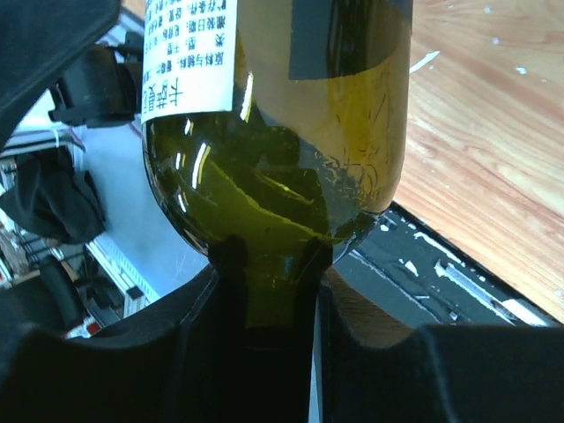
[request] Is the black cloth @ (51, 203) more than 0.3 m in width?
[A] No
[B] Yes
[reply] [A]
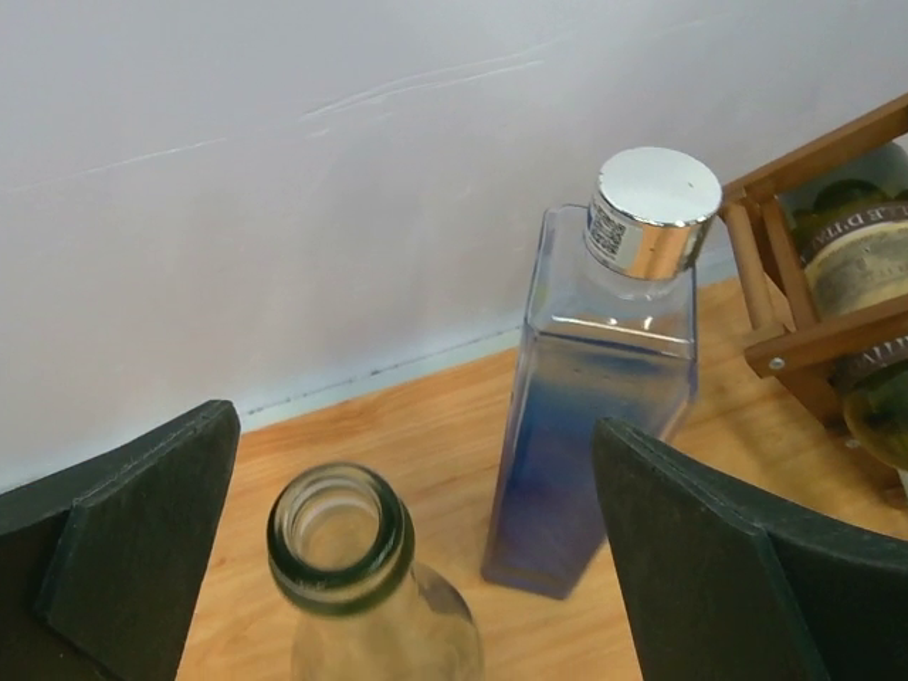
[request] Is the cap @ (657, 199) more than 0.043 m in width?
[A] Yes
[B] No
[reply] [B]
